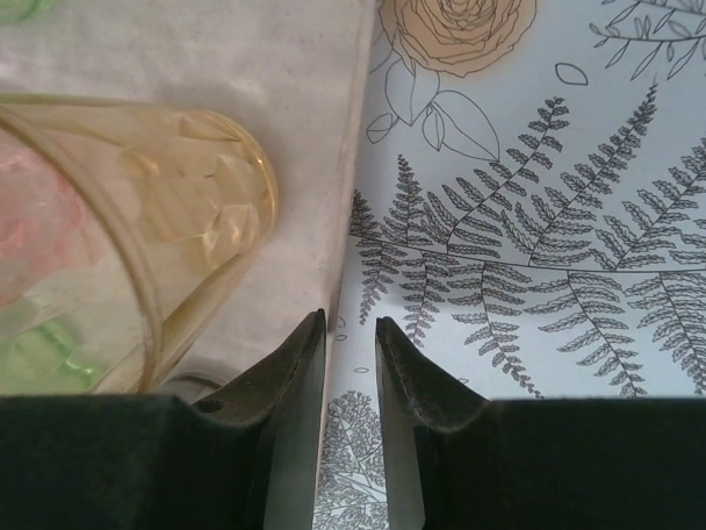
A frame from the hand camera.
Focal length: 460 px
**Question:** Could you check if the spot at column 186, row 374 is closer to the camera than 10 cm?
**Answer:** No

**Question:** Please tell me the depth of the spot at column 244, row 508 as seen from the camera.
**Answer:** 6.0 cm

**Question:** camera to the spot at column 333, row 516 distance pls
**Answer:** 21.0 cm

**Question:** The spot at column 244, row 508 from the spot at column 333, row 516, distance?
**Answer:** 17.2 cm

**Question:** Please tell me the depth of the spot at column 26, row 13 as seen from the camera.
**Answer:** 14.9 cm

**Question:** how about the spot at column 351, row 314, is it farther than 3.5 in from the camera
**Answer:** Yes

